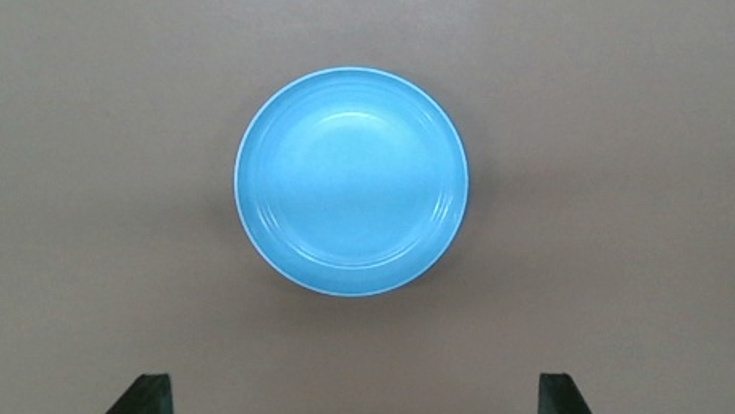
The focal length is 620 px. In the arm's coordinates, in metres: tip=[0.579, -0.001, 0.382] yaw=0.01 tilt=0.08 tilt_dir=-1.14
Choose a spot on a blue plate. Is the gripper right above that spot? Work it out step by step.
Blue plate: pixel (350, 166)
Where the gripper would land: (370, 154)
Gap right in the image ≈ -0.017 m
Gap up in the image ≈ -0.010 m
Image right, in the arm's axes = (cos(yaw), sin(yaw)) = (cos(0.01), sin(0.01)) = (1.000, 0.010)
Image up, in the arm's axes = (-sin(yaw), cos(yaw)) = (-0.010, 1.000)
Move = gap right * image right + gap up * image up = -0.017 * (1.000, 0.010) + (-0.010) * (-0.010, 1.000) = (-0.017, -0.010) m
Goal = tip + move = (0.579, -0.001) + (-0.017, -0.010) = (0.562, -0.011) m
Length of the move = sqrt((-0.017)^2 + (-0.010)^2) = 0.01972 m
Lined up (within 0.02 m)? 0.01972 < 0.02, so yes
